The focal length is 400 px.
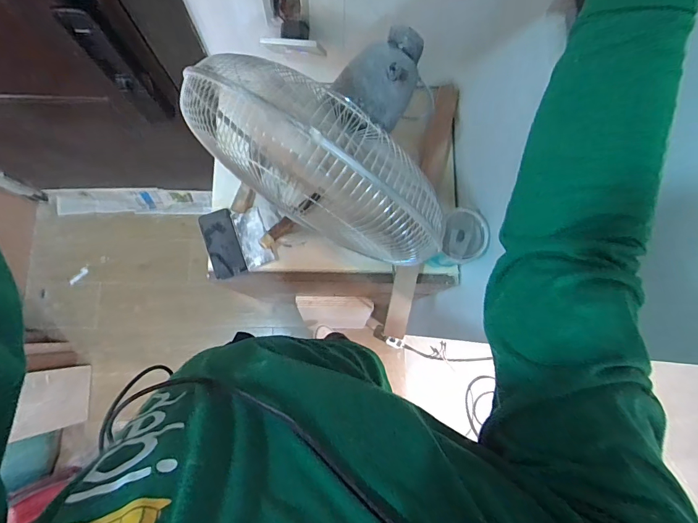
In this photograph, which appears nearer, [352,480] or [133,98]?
[352,480]

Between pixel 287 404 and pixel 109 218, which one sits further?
pixel 109 218

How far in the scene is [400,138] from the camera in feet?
3.021

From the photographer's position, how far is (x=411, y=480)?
25.0 centimetres

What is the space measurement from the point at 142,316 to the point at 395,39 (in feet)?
5.948

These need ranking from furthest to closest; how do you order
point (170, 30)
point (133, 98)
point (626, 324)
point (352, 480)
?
point (133, 98)
point (170, 30)
point (626, 324)
point (352, 480)

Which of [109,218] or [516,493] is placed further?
[109,218]

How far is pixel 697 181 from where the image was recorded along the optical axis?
12.43 inches

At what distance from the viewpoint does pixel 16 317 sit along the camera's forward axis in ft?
0.914

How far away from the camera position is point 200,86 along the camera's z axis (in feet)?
1.688

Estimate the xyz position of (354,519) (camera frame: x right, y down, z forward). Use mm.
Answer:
(3, 145, 224)

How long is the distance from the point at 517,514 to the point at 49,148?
188.5cm

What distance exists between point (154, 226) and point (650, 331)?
1969 mm

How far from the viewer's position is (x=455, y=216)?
79.9cm

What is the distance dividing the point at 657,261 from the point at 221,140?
0.535 m

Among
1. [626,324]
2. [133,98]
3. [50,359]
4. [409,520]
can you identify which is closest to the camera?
[409,520]

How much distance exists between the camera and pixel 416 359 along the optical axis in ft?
6.179

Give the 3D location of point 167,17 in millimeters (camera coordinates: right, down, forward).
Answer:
(-355, -479, 782)

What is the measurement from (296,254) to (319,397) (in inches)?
23.35

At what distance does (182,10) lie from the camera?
76.1 cm

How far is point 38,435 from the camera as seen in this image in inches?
62.72

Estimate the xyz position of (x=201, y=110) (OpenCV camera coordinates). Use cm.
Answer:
(-19.8, -20.2, 53.3)

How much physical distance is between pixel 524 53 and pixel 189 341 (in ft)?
5.878
